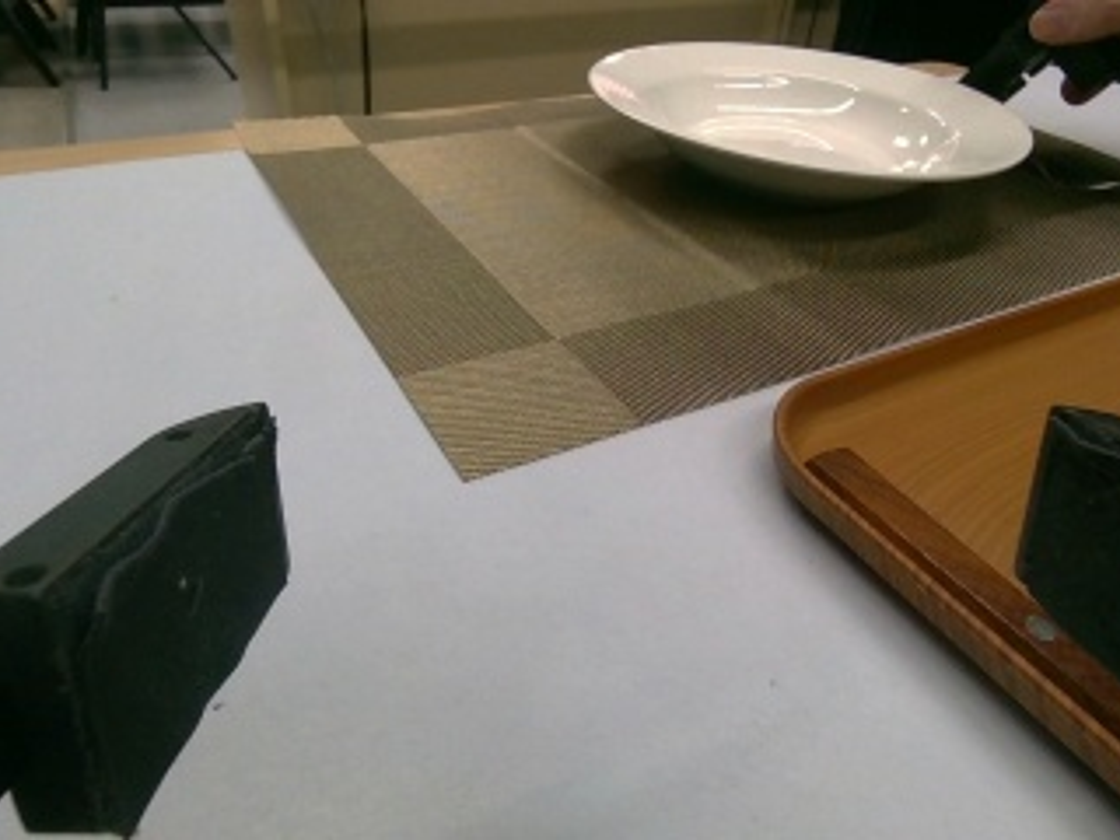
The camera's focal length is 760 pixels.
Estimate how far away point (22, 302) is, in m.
0.252
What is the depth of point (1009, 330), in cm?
25.9
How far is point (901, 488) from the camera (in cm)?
20.1
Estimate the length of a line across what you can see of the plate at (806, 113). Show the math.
True size ≈ 19.5 cm
Opposite edges: (593, 94), (1026, 155)
Size in the image = √((1026 − 593)² + (155 − 94)²) = 437 px
